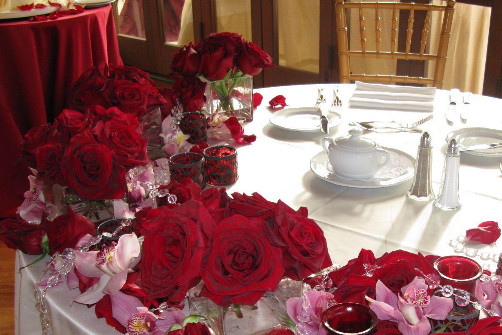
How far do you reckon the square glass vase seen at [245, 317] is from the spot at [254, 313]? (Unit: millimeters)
Around 12 millimetres
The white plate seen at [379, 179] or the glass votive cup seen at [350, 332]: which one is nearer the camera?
The glass votive cup
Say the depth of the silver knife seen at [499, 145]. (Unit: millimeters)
Around 1512 millimetres
